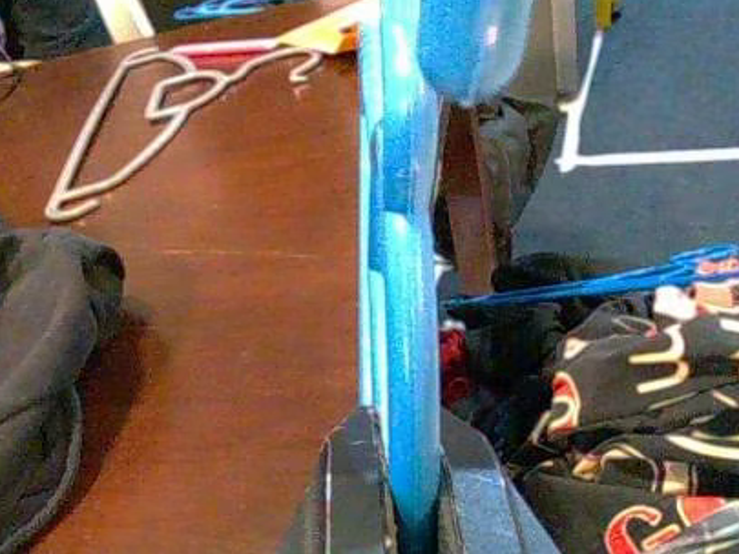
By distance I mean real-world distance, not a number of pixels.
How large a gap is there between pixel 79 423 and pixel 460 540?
0.775 feet

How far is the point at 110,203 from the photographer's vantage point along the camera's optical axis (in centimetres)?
48.7

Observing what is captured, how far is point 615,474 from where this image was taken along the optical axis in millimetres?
406

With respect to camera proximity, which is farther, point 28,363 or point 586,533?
point 586,533

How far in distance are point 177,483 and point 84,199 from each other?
303mm

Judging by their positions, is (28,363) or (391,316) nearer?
(391,316)

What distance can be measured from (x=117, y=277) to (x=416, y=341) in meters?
0.295

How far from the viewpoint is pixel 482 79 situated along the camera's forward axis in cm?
6.8

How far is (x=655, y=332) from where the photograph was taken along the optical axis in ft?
1.353

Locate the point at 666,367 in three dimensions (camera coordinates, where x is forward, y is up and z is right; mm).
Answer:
(402, -49, 157)

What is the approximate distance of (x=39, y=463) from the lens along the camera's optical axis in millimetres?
261

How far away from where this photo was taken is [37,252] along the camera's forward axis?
325 mm

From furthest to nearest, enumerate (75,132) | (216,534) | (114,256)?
(75,132) → (114,256) → (216,534)

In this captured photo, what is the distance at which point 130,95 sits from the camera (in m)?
0.671

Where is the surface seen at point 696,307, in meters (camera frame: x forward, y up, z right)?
(0.429, -0.018, 0.183)

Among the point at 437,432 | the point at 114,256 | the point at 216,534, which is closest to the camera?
the point at 437,432

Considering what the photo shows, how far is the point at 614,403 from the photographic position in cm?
41.0

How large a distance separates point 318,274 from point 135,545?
0.151 m

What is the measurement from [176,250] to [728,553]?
31.8 cm

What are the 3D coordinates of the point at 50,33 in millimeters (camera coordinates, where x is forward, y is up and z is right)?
(1061, 344, -455)

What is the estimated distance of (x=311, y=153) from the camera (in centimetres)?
46.6

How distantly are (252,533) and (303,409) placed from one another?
0.055 meters

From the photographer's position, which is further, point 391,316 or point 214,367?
point 214,367
